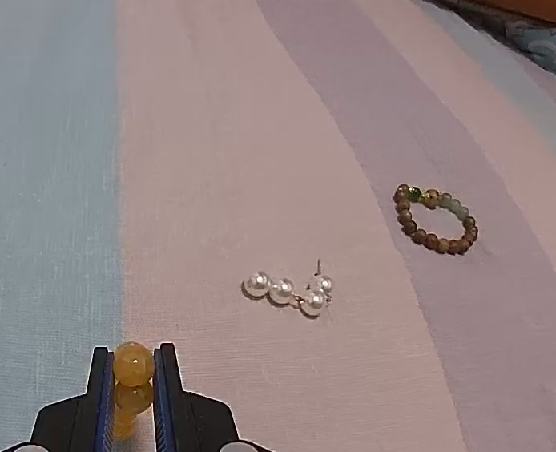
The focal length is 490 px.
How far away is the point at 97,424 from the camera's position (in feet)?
0.281

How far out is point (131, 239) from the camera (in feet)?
0.706

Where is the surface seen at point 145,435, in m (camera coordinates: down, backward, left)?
(0.074, -0.158, 0.044)

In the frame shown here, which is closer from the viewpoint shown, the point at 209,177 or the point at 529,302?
the point at 209,177

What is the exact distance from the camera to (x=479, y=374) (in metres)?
0.233

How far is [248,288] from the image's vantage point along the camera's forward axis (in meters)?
0.214

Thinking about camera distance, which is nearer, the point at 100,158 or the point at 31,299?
the point at 31,299

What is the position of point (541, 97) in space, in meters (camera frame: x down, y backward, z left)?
(-0.173, -0.600, -0.380)

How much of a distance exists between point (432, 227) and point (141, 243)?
177 mm

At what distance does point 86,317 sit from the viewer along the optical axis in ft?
0.593

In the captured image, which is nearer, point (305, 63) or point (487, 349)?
point (487, 349)

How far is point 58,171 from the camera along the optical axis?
22.8 centimetres

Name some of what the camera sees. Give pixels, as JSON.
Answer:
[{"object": "yellow bead bracelet", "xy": [133, 381]}, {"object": "brown bead bracelet", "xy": [435, 219]}]

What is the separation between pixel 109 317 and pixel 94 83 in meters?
0.176

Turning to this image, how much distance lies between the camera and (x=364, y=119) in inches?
14.21

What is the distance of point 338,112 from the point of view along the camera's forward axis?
356 millimetres

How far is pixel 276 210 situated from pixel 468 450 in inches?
6.11

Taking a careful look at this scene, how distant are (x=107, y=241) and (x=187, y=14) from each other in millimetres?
277
